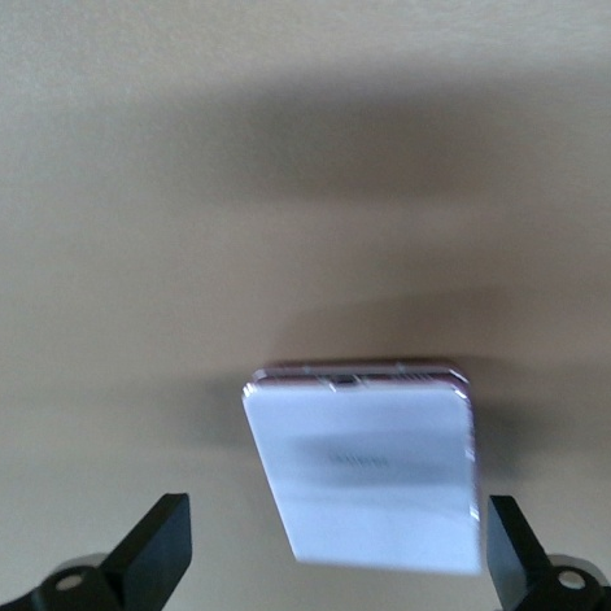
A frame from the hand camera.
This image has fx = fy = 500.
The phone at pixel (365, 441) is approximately 7 cm in width.
